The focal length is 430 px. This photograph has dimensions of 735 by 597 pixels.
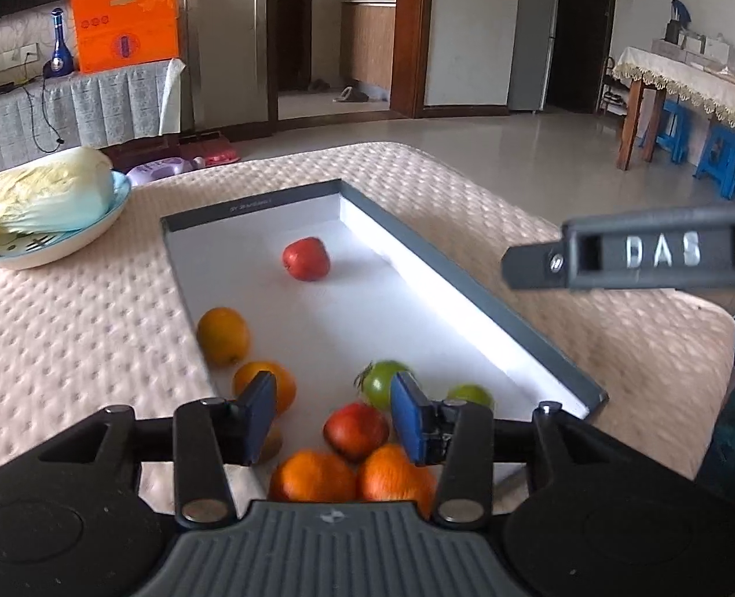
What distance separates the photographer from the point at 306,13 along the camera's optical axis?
289.6 centimetres

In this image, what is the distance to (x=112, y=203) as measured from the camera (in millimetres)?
384

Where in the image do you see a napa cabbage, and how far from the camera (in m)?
(37, 199), 0.321 m

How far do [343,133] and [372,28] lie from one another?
1.204 meters

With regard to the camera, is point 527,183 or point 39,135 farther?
point 527,183

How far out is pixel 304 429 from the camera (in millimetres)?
226

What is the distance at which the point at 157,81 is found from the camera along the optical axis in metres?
1.358

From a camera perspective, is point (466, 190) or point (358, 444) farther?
point (466, 190)

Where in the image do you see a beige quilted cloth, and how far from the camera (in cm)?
[17,358], 23.8 cm

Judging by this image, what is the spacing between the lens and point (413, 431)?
0.366 feet

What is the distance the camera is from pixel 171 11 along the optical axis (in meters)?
1.214

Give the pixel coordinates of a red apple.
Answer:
(356,431)

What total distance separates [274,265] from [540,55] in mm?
3492

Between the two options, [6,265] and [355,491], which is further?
[6,265]

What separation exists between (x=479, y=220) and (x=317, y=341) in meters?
0.244

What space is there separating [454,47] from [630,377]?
2.787 m

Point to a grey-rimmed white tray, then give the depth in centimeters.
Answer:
(475, 289), 27.7 centimeters

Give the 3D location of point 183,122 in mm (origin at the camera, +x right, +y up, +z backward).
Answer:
(-867, 839, -1806)

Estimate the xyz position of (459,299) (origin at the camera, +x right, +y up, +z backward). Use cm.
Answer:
(6.3, -0.1, -29.4)

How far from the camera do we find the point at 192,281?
1.033ft

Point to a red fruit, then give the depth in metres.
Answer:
(307, 258), 0.317 metres

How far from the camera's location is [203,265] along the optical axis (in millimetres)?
331
